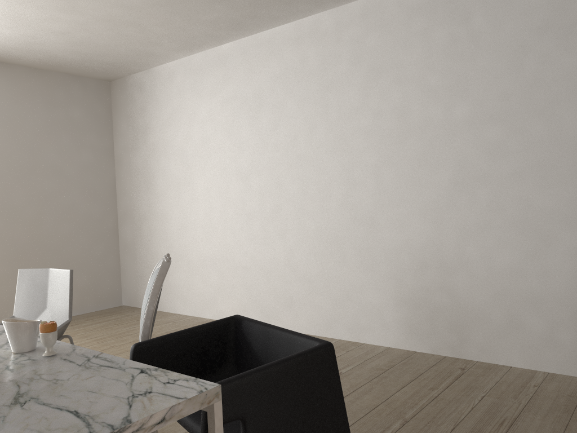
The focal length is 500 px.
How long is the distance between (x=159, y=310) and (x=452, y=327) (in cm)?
295

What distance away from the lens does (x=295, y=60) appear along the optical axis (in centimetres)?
377

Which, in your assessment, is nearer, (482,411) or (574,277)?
(482,411)

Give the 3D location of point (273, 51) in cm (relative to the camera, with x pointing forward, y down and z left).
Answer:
(390, -129, 12)

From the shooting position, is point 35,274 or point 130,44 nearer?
point 35,274

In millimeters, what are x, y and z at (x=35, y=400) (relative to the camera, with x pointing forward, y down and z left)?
(1154, 425, 585)

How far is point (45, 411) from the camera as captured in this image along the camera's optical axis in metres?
1.09

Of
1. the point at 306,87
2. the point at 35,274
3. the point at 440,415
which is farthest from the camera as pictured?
the point at 306,87

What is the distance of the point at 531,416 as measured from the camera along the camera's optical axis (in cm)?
225

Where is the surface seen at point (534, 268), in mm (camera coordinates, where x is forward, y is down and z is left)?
(2812, 293, -1384)

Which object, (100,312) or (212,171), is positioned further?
(100,312)

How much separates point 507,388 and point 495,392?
10 cm

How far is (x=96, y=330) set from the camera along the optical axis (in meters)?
4.27

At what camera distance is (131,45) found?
414 cm

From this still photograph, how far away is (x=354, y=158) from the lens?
3.49 metres

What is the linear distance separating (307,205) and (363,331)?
39.4 inches

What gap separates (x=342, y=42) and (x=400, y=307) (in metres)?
1.87

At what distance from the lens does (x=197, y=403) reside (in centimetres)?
114

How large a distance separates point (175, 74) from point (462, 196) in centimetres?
289

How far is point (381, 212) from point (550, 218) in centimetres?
103

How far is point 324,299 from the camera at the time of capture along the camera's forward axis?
371cm

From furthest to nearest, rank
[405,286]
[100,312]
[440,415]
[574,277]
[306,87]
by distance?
[100,312], [306,87], [405,286], [574,277], [440,415]

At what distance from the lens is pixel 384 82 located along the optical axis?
3325 millimetres
